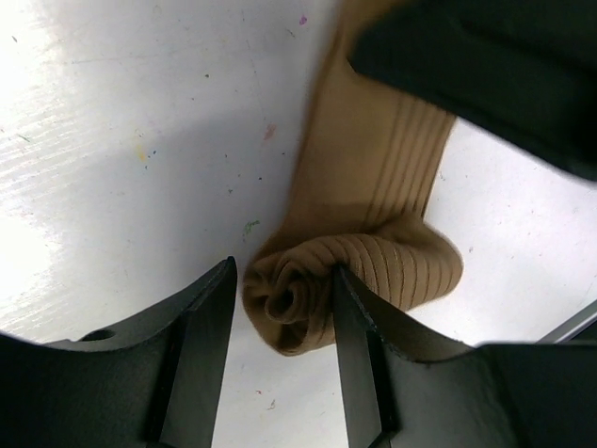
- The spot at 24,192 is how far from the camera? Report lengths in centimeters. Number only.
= 11.6
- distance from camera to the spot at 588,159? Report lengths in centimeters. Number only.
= 8.9
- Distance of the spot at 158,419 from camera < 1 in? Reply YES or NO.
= NO
